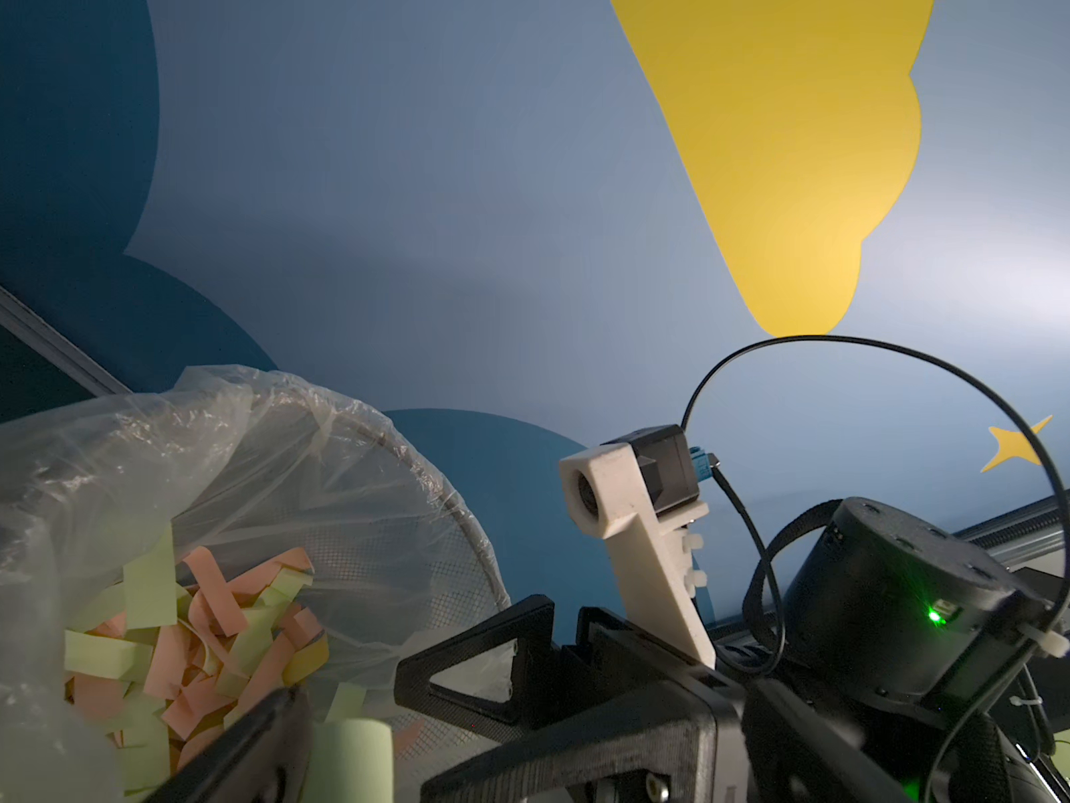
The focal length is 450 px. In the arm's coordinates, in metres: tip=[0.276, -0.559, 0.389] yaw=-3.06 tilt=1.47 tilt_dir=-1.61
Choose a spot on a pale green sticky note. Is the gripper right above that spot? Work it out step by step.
Pale green sticky note: at (99, 656)
Where the gripper would land: (383, 745)
Offset right in the picture ≈ -0.039 m
Offset up in the picture ≈ 0.082 m
Picture right, in the arm's axes = (cos(yaw), sin(yaw)) = (cos(-3.06), sin(-3.06)) = (-0.997, -0.082)
Picture up, in the arm's axes = (-sin(yaw), cos(yaw)) = (0.082, -0.997)
Move = offset right × picture right + offset up × picture up = -0.039 × (-0.997, -0.082) + 0.082 × (0.082, -0.997) = (0.046, -0.079) m
Goal = tip + move = (0.276, -0.559) + (0.046, -0.079) = (0.322, -0.638) m
Length of the move = √(0.046² + (-0.079)²) = 0.091 m
Lined up (within 0.02 m)? 0.091 ≥ 0.02, so no
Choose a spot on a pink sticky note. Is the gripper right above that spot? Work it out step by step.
Pink sticky note: at (202, 564)
Where the gripper would land: (383, 745)
Offset right in the picture ≈ -0.024 m
Offset up in the picture ≈ 0.143 m
Picture right, in the arm's axes = (cos(yaw), sin(yaw)) = (cos(-3.06), sin(-3.06)) = (-0.997, -0.082)
Picture up, in the arm's axes = (-sin(yaw), cos(yaw)) = (0.082, -0.997)
Move = offset right × picture right + offset up × picture up = -0.024 × (-0.997, -0.082) + 0.143 × (0.082, -0.997) = (0.036, -0.141) m
Goal = tip + move = (0.276, -0.559) + (0.036, -0.141) = (0.312, -0.700) m
Length of the move = √(0.036² + (-0.141)²) = 0.146 m
Lined up (within 0.02 m)? 0.146 ≥ 0.02, so no
